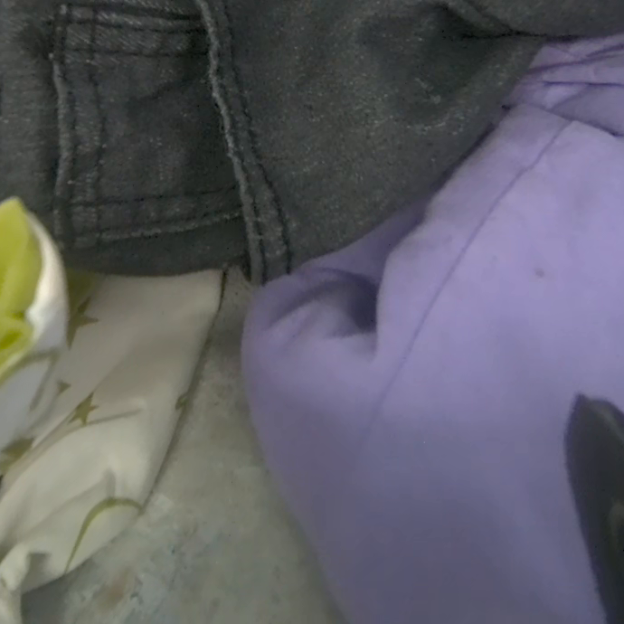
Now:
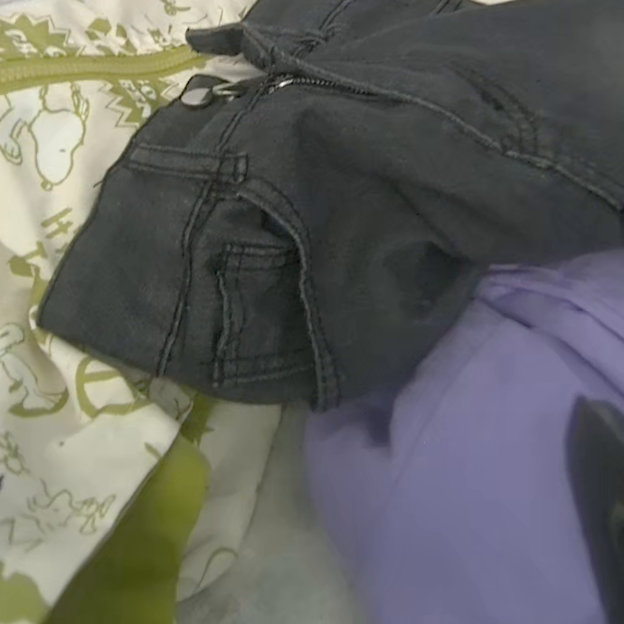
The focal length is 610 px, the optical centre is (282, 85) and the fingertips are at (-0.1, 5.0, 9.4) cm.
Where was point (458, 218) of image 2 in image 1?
out of view
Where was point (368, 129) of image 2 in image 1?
out of view
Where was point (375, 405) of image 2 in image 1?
[356, 268]
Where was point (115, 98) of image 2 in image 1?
out of view
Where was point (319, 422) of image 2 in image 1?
[267, 300]
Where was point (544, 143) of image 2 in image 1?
out of view
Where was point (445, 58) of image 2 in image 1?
out of view
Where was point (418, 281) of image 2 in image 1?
[422, 72]
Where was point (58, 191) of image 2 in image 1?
out of view
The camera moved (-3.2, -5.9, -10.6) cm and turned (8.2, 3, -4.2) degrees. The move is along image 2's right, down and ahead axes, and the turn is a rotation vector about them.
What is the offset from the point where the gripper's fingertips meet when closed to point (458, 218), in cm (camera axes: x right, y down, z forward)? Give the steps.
Match in image 1: out of view, so can't triangulate
Estimated depth ≈ 26.2 cm
Right of the camera ≈ 7.6 cm
Down from the camera ≈ 5.4 cm
From the fingertips = (right, down, depth) - fingertips = (7.6, 5.4, 26.2) - (-0.1, 5.0, 9.4) = (7.7, 0.4, 16.8) cm
Between the fingers? no
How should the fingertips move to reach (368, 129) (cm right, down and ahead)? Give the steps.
Match in image 1: out of view, so can't triangulate
Estimated depth ≈ 25.3 cm
Right of the camera = (x - centre x) * depth / focal length = (368 - 282) * 25.3 / 610 = 3.6 cm
Down from the camera = (y - centre y) * depth / focal length = (129 - 85) * 25.3 / 610 = 1.8 cm
From the fingertips = (right, down, depth) - fingertips = (3.6, 1.8, 25.3) - (-0.1, 5.0, 9.4) = (3.7, -3.2, 15.9) cm
Between the fingers? no
